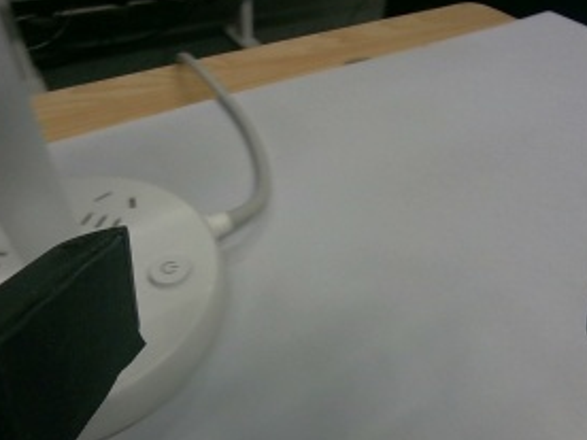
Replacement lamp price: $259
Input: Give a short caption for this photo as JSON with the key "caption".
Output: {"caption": "A round white device base with a button and cord on a white-covered table"}
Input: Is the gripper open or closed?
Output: Can't tell from this view
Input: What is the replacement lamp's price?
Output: $259
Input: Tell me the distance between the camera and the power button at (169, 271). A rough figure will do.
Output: approximately 18 cm
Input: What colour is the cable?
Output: The cable is white.
